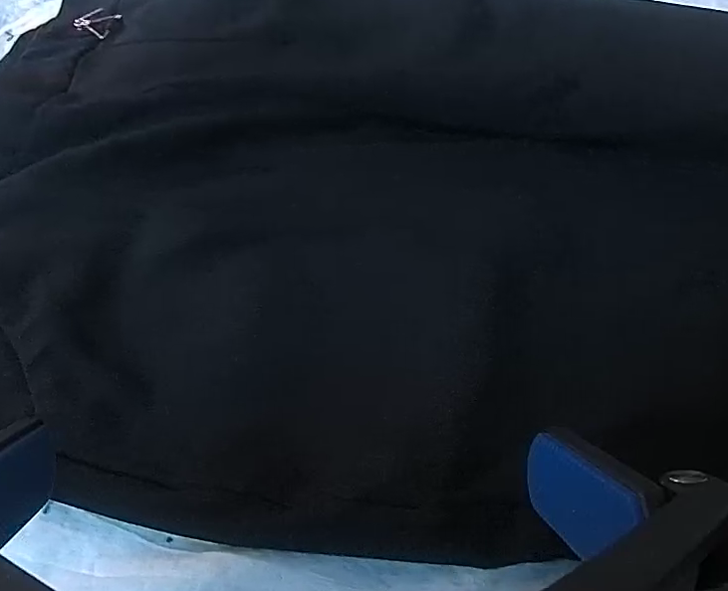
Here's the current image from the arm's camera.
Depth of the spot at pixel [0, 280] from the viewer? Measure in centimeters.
24.0 centimetres
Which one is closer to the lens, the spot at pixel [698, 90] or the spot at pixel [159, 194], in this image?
the spot at pixel [159, 194]
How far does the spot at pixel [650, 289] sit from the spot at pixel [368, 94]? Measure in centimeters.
14.7 centimetres
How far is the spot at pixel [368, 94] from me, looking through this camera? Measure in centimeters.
31.2 centimetres
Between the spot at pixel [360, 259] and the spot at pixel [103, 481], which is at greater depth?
the spot at pixel [360, 259]
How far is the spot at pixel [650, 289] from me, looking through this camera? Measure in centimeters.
24.1 centimetres
